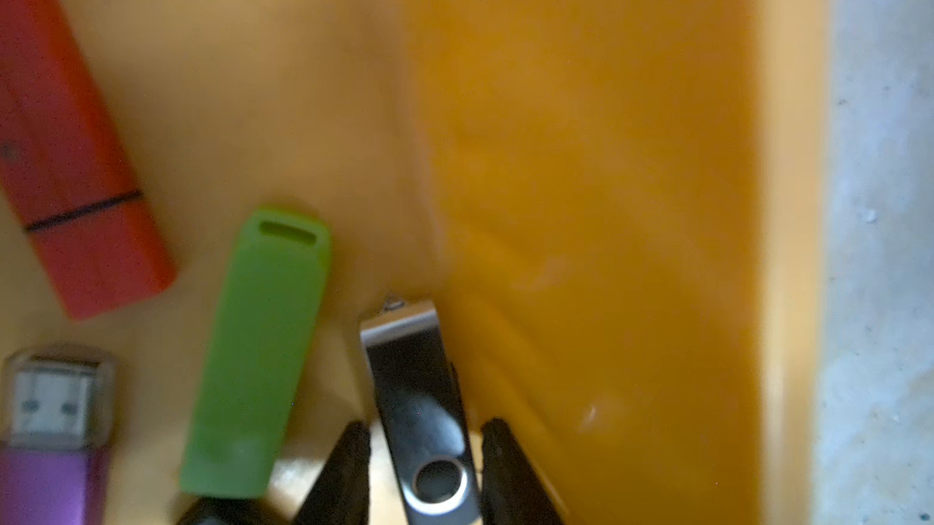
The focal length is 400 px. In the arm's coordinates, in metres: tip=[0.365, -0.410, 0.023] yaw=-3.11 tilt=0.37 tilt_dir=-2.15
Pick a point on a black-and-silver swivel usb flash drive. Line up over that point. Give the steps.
Black-and-silver swivel usb flash drive: pixel (416, 397)
Where the gripper would land: (439, 437)
Offset right in the picture: about -0.006 m
Offset up in the picture: about 0.013 m
Picture right, in the arm's axes = (cos(yaw), sin(yaw)) = (cos(-3.11), sin(-3.11)) = (-1.000, -0.032)
Picture up, in the arm's axes = (-sin(yaw), cos(yaw)) = (0.032, -1.000)
Move = offset right * picture right + offset up * picture up = -0.006 * (-1.000, -0.032) + 0.013 * (0.032, -1.000) = (0.006, -0.013) m
Goal = tip + move = (0.365, -0.410) + (0.006, -0.013) = (0.371, -0.423) m
Distance to move = sqrt(0.006^2 + (-0.013)^2) = 0.014 m
Already lined up (within 0.02 m)? 0.014 < 0.02, so yes
